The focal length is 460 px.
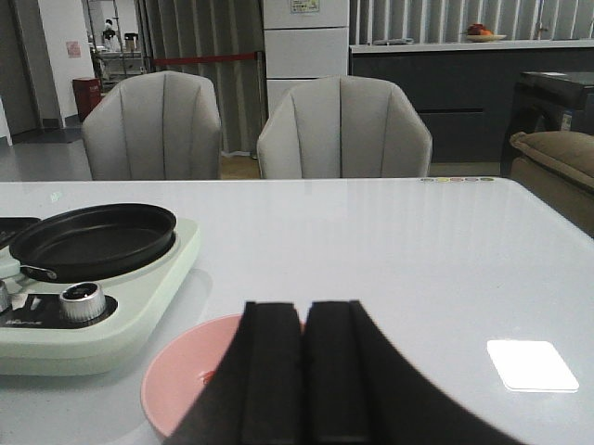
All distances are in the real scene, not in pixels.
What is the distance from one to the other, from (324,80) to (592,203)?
0.810 meters

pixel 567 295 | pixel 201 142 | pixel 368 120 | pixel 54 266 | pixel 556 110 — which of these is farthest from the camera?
pixel 556 110

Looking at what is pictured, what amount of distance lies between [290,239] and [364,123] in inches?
29.86

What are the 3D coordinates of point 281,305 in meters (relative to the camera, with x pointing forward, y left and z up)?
(0.109, 0.003, -0.022)

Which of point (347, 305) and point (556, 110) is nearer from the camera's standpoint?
point (347, 305)

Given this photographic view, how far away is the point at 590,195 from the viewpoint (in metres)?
1.257

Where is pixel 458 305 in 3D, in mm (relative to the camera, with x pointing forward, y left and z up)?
(489, -175, -100)

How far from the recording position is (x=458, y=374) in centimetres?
39.1

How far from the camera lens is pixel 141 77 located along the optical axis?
1.610 meters

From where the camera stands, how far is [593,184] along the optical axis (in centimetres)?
124.5

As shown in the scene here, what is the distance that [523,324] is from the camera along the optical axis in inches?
17.88

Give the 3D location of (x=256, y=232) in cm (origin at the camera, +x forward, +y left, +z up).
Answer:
(68.2, 5.6, -3.1)

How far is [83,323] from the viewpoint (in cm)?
36.8

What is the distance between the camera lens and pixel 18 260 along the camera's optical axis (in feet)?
1.450

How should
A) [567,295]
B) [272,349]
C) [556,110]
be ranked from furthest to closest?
[556,110] → [567,295] → [272,349]

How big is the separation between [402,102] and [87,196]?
84.9 centimetres

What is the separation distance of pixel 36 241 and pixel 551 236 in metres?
0.660

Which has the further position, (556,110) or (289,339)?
(556,110)

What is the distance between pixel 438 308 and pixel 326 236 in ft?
0.711

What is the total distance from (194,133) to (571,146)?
47.36 inches

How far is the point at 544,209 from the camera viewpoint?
745 millimetres

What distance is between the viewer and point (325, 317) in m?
0.105

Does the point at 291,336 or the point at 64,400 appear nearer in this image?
the point at 291,336
